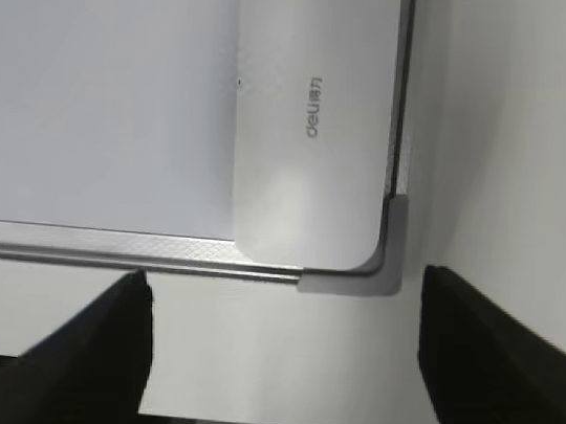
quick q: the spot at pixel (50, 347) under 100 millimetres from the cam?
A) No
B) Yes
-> B
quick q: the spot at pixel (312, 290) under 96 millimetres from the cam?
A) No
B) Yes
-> A
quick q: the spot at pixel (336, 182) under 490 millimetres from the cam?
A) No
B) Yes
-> B
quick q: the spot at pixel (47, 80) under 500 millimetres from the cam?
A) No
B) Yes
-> B
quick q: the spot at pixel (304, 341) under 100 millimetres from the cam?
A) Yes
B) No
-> B
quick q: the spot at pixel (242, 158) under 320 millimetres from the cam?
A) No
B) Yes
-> B
